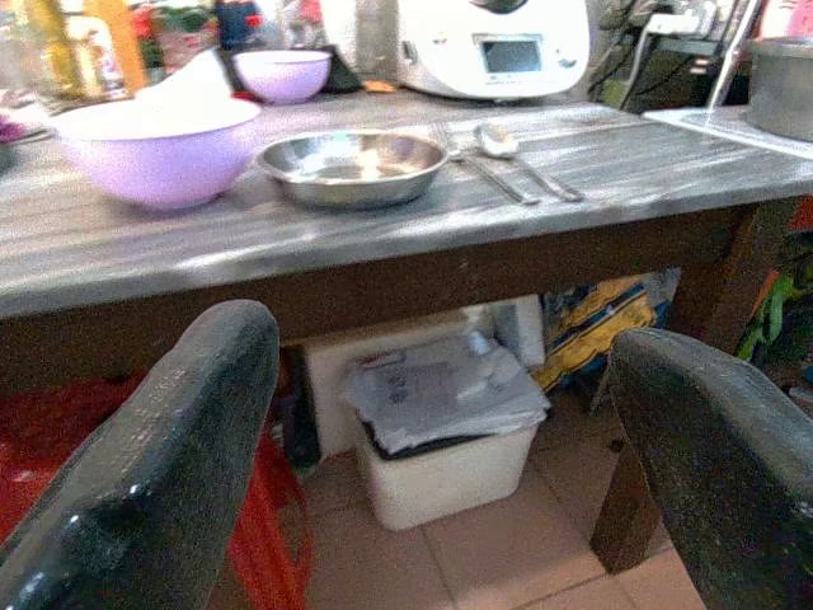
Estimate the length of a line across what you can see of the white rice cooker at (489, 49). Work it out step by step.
Actual span: about 29.6 cm
Edges: (398, 49), (588, 49)
Apparent span = 588 - 398 = 190 px
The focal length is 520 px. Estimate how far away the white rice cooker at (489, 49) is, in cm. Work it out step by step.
Depth = focal length * actual span / apparent span = 520 * 29.6 / 190 = 81.0 cm
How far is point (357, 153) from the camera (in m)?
0.473
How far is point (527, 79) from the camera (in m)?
0.761
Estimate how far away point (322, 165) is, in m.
0.458
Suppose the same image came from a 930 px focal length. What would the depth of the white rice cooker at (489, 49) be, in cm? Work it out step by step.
Depth = focal length * actual span / apparent span = 930 * 29.6 / 190 = 144.9 cm
